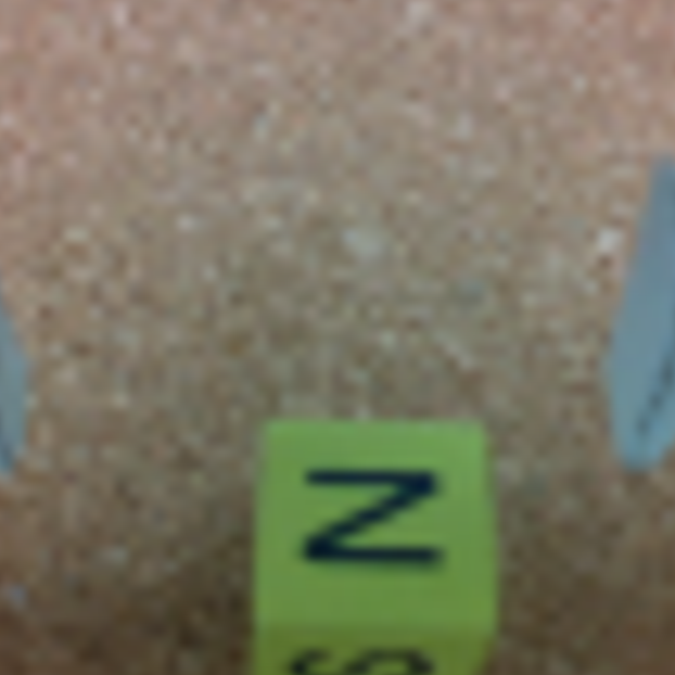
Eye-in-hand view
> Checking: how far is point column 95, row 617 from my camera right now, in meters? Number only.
0.219
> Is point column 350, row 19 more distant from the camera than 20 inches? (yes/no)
No.
